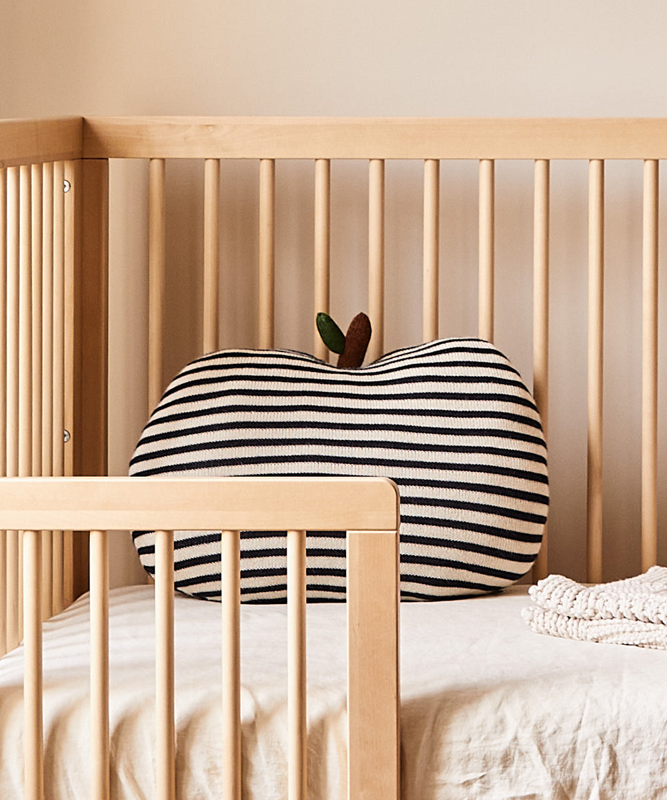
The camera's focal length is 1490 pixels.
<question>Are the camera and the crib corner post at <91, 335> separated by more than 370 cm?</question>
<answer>no</answer>
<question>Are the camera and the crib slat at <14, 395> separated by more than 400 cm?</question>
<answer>no</answer>
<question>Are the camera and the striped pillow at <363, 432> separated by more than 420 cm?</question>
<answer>no</answer>
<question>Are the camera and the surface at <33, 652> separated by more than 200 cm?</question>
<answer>no</answer>
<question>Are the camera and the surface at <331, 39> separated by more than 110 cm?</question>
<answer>yes</answer>
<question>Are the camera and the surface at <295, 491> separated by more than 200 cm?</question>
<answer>no</answer>
